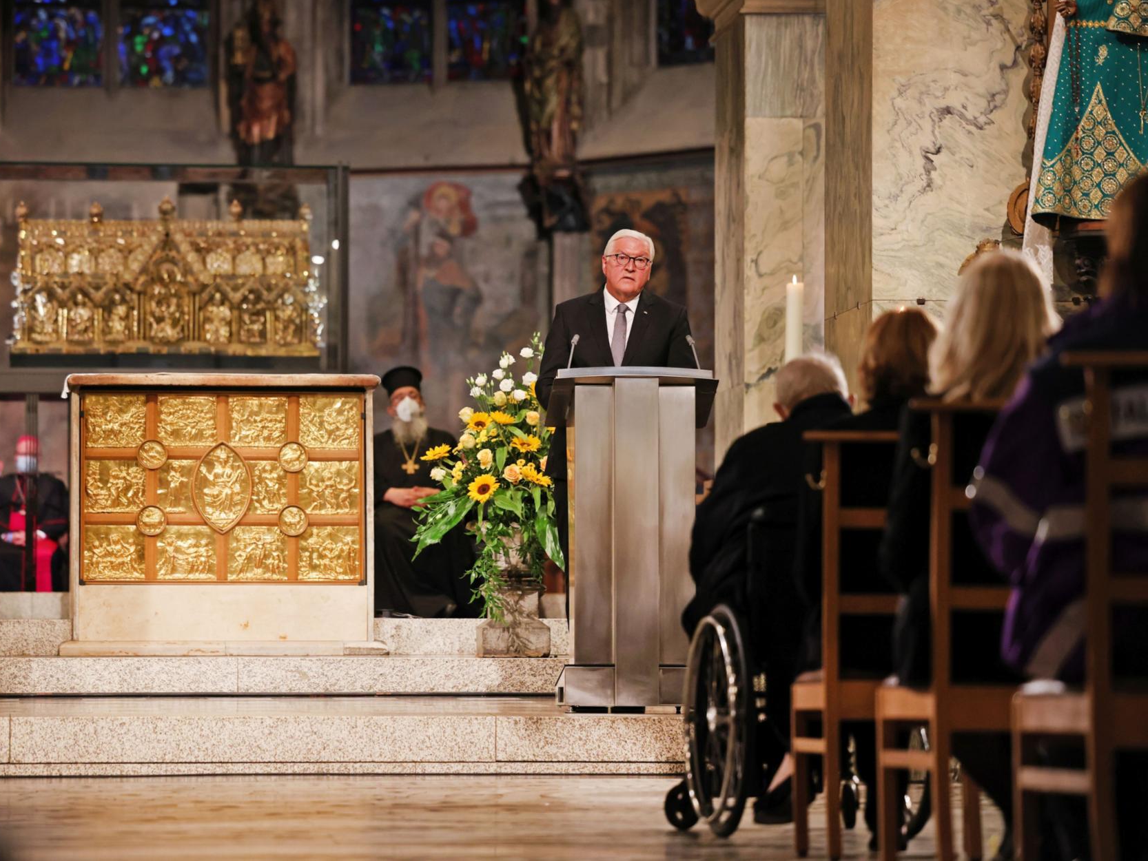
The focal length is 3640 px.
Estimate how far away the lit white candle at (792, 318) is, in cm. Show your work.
Opposite edges: (795, 274), (793, 359)
True span ≈ 26.6 cm
Span in the image = sqrt((795 - 793)^2 + (359 - 274)^2) = 85 px
Distance from the camera = focal length * true span / span in the image = 3640 * 26.6 / 85 = 1139.1 cm
